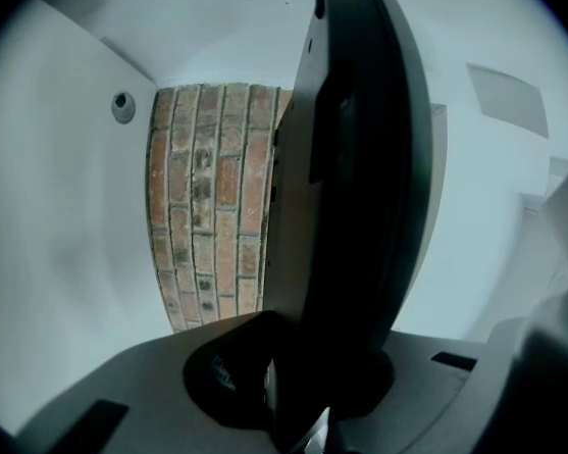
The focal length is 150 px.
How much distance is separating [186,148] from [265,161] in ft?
0.713

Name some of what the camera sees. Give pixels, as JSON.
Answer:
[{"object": "keyboard", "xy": [352, 183]}]

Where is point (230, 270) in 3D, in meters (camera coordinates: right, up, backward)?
(-0.161, -0.132, -0.448)

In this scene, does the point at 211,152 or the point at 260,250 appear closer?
the point at 211,152

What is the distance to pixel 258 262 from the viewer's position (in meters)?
0.458

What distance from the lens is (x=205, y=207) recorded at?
0.397 m

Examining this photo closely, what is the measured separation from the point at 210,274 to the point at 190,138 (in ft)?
1.289

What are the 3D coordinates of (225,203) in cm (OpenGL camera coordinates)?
(-15.5, 6.4, -40.5)

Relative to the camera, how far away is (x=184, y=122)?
13.36 inches

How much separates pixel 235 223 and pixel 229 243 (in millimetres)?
58

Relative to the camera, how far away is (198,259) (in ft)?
1.389

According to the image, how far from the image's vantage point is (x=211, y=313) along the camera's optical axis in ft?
1.540

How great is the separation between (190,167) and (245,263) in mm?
310

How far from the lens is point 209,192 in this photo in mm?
391

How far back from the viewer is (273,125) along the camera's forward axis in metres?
0.380

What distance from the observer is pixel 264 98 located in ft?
1.181

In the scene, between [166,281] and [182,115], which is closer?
[182,115]
